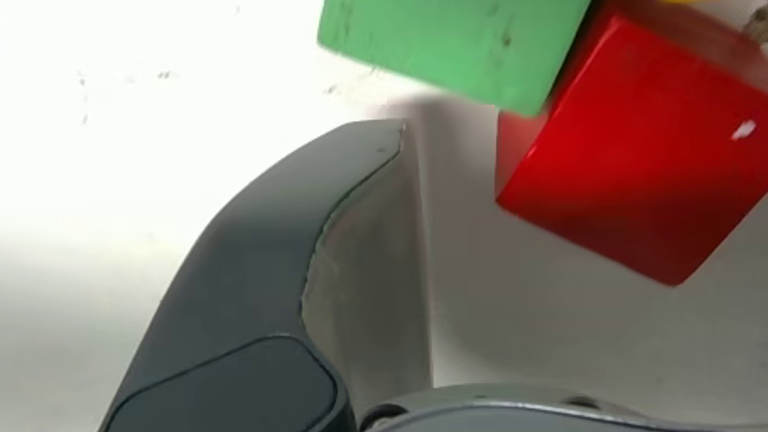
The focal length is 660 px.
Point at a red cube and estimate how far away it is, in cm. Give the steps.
Location: (670, 125)
Endpoints: (562, 73), (743, 215)
Span in the image = sqrt((743 - 562)**2 + (215 - 73)**2) = 230 px
Physical span ~ 3.9 cm
Distance = focal length * physical span / span in the image = 660 * 3.9 / 230 = 11.2 cm
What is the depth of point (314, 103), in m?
0.161
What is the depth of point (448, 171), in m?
0.166
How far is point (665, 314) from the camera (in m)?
0.181
